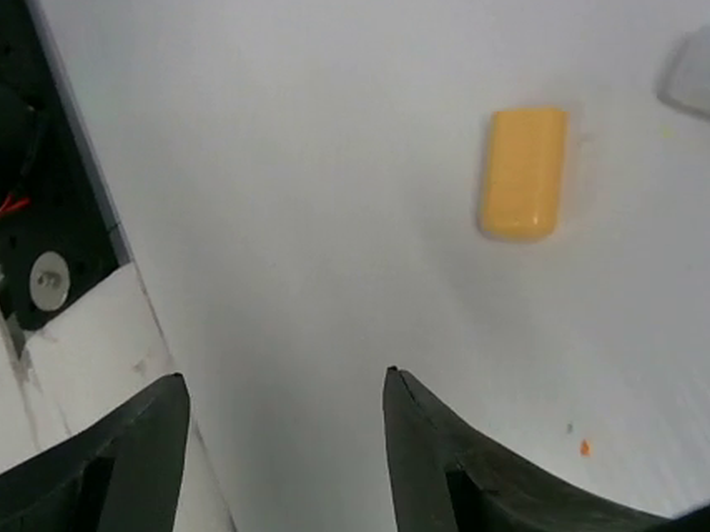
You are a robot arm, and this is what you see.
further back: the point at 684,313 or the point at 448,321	the point at 448,321
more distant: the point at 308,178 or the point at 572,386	the point at 308,178
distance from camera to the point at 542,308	21.7 cm
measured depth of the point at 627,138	21.1 cm
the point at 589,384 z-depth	20.8 cm
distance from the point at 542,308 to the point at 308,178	10.5 cm
